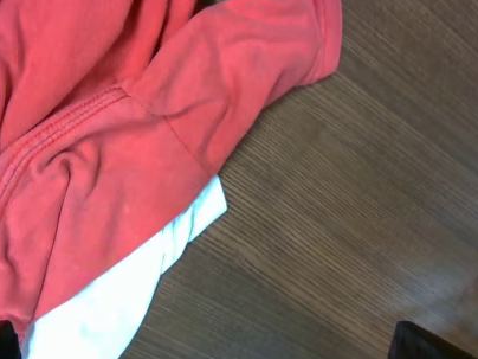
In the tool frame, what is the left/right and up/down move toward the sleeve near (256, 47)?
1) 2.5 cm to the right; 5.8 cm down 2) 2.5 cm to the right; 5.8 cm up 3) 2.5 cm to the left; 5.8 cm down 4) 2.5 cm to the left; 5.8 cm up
2)
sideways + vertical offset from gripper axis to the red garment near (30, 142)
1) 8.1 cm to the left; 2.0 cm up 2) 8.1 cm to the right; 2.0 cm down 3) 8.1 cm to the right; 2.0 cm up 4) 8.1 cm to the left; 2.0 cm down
1)
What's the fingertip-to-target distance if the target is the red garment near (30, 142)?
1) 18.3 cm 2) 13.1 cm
2)
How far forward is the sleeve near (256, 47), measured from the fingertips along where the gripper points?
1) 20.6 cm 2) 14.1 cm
2)
